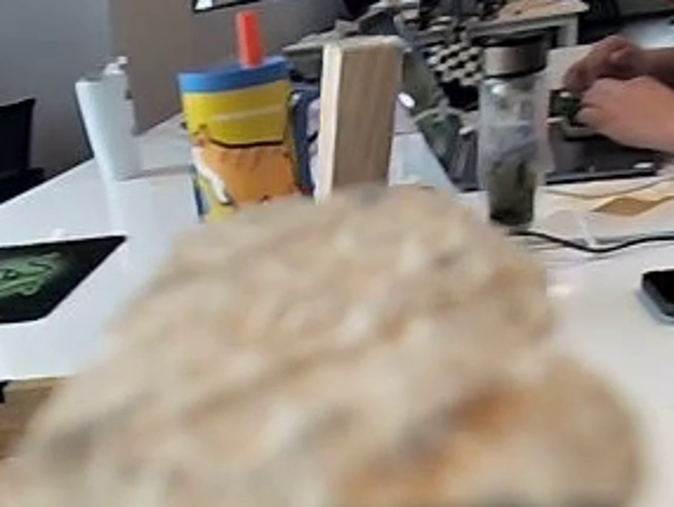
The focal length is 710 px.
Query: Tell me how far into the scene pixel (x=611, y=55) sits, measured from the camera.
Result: 1.113 meters.
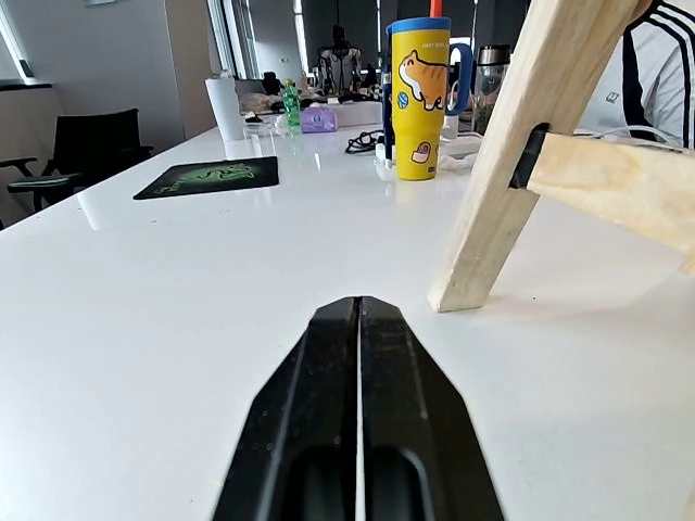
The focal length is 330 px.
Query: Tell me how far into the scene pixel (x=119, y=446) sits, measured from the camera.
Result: 0.156 meters.
